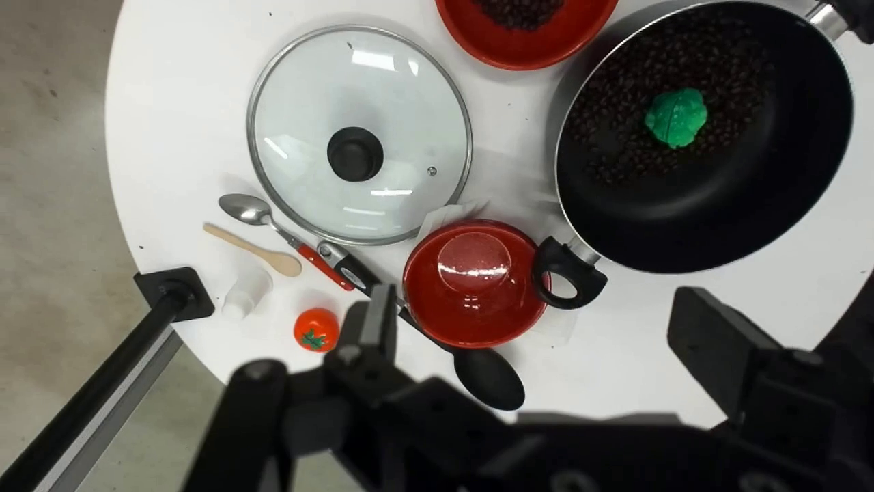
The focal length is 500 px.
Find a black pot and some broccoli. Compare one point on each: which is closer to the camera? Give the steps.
Black pot: pixel (717, 219), depth ≈ 54.2 cm
Broccoli: pixel (676, 118), depth ≈ 47.4 cm
Comparison: 47.4 < 54.2
Closer to the camera: broccoli
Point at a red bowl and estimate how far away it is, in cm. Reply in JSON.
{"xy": [492, 321], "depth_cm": 60.8}
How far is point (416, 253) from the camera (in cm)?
54.8
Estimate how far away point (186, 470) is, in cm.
200.9
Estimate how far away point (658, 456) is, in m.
0.089
